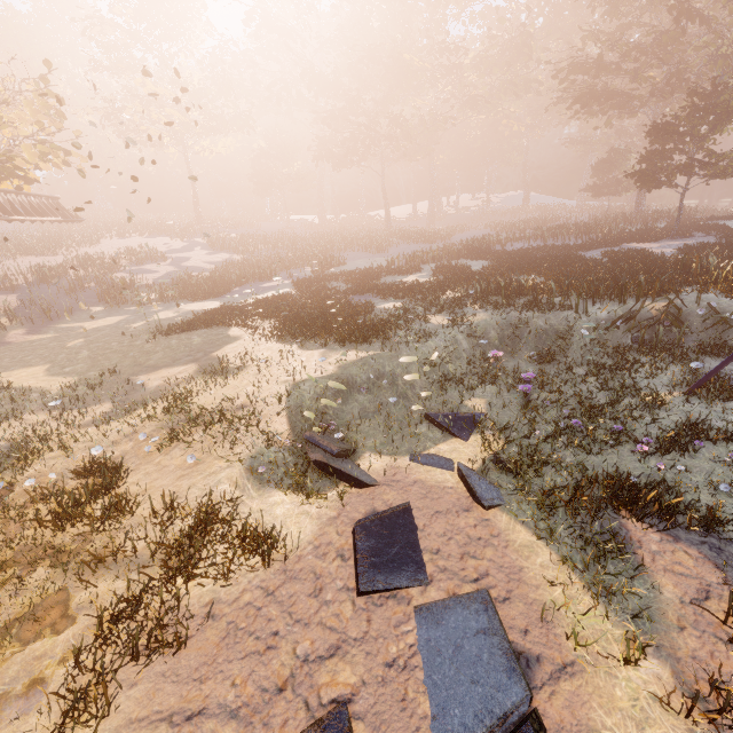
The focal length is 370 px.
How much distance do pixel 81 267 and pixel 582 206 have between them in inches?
2621

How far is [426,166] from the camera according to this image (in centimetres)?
7206

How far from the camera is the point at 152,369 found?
14211 mm

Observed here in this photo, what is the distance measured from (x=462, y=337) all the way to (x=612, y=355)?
4.66 meters

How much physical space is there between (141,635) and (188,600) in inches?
25.4

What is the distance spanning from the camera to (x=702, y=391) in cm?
941

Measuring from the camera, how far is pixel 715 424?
7.56 meters

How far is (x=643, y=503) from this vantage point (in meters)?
6.11

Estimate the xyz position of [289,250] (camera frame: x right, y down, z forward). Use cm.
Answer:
(-869, -1306, 4119)

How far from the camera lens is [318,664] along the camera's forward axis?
467cm

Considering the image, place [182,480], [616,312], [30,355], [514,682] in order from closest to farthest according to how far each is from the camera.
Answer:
[514,682]
[182,480]
[616,312]
[30,355]

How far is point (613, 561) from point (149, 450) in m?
10.2

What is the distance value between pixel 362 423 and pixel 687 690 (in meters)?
7.29

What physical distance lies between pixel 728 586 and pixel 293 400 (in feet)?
28.3

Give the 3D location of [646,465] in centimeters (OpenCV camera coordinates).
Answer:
(551, 195, 721)

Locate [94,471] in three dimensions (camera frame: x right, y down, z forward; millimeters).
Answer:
(-6396, 2464, 8617)

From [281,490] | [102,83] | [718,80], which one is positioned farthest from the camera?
[102,83]

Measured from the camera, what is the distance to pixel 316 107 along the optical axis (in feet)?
166

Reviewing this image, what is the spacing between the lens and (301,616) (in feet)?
17.3

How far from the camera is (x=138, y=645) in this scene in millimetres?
4703

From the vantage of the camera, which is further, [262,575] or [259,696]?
[262,575]

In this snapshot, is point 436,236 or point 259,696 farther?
point 436,236

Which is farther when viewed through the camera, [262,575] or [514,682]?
[262,575]
